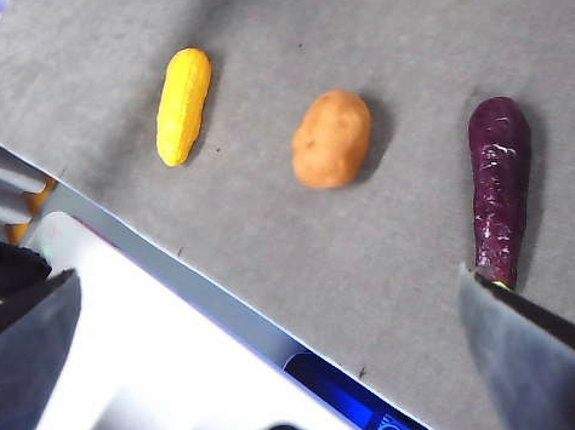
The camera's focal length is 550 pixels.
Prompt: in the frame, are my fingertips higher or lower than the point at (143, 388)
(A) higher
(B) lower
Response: A

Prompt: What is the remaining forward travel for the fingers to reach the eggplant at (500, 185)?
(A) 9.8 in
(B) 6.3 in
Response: A

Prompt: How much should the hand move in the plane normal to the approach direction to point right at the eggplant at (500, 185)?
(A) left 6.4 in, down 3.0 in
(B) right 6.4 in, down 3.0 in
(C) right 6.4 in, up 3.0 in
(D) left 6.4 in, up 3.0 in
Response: B

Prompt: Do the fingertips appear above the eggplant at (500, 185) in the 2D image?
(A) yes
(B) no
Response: B

